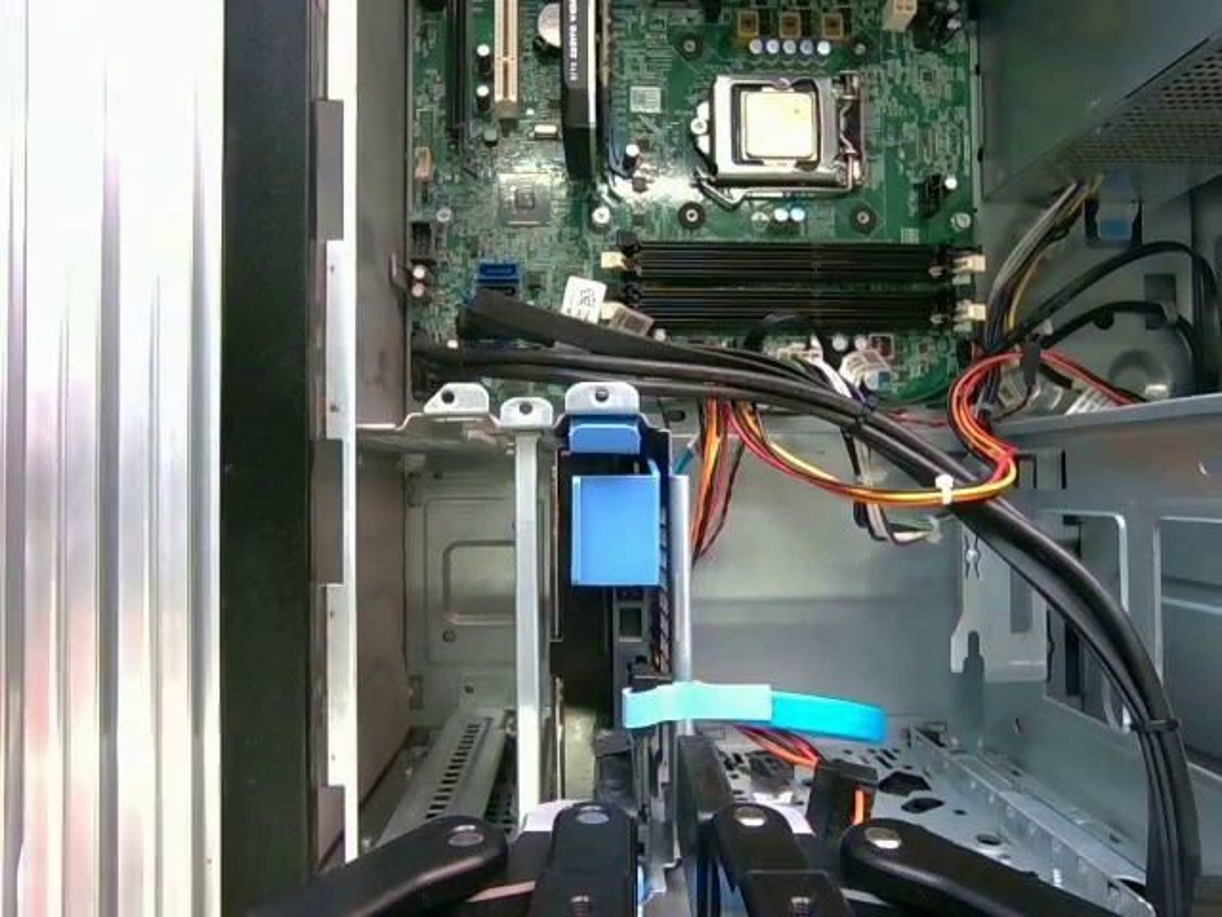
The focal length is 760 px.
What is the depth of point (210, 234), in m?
0.333
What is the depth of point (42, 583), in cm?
32.6
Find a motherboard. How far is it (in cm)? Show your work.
Position in the image: (690, 170)
Opposite edges: (409, 199), (972, 199)
Size in pixels = 972 − 409 = 563 px
Real size ≈ 24.5 cm
Distance = focal length × real size ÷ size in pixels = 760 × 24.5 ÷ 563 = 33.1 cm
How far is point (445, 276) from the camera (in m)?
0.318
